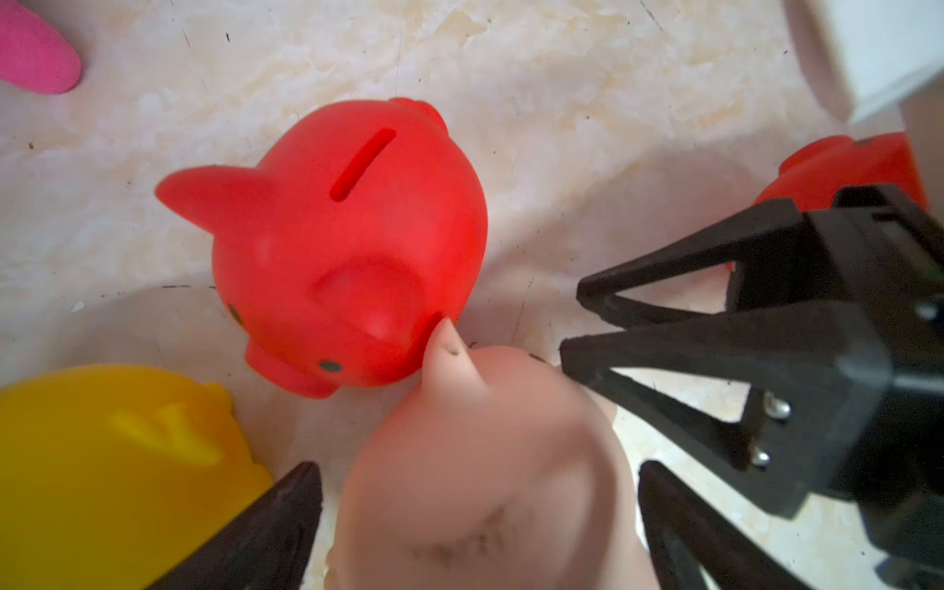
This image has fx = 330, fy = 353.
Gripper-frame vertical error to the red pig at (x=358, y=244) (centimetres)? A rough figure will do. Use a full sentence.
The TCP, moving up or down in gripper coordinates to center on the red pig at (x=358, y=244), needs to go 5 cm up.

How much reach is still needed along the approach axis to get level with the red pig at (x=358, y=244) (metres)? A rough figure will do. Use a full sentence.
Along the gripper's pointing direction, the red pig at (x=358, y=244) lies ahead of the fingertips by 0.04 m.

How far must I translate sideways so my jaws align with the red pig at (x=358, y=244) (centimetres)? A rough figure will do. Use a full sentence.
The lateral shift required before the jaws line up with the red pig at (x=358, y=244) is 4 cm left.

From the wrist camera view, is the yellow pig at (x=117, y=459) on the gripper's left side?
Yes.

